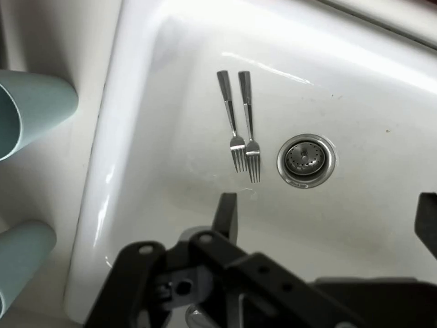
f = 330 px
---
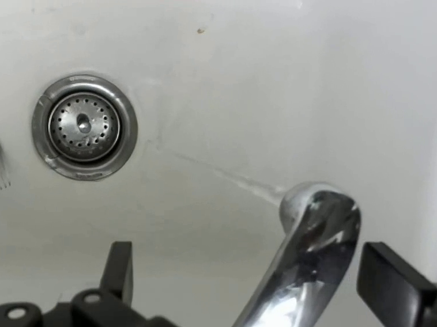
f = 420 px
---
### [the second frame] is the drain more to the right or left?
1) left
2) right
1) left

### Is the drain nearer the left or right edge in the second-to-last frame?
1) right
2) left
1) right

